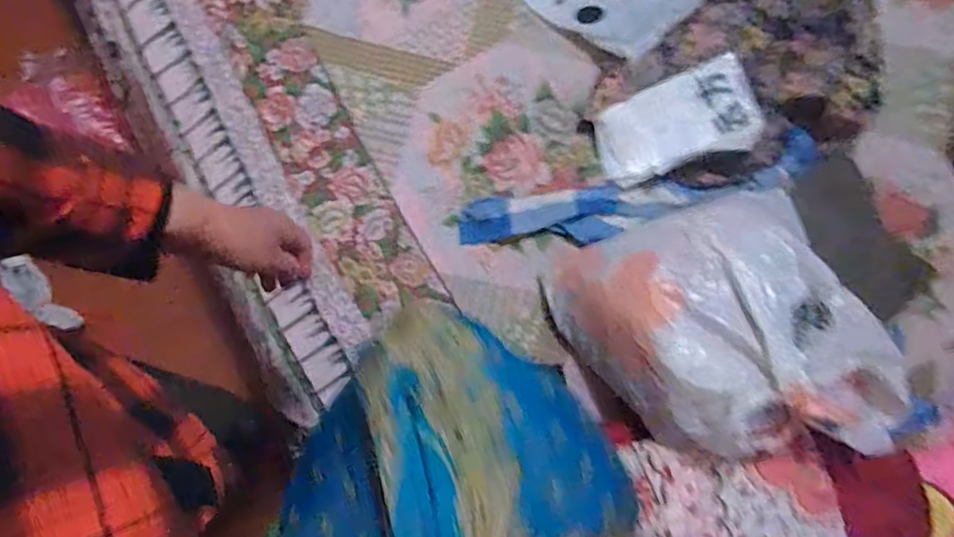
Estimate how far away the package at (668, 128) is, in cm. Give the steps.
Opposite edges: (599, 160), (754, 94)
Real span ≈ 24.7 cm
Apparent span = √((754 − 599)² + (160 − 94)²) = 168 px
Focal length ≈ 600 px
Distance = focal length × real span ÷ apparent span = 600 × 24.7 ÷ 168 = 88.2 cm
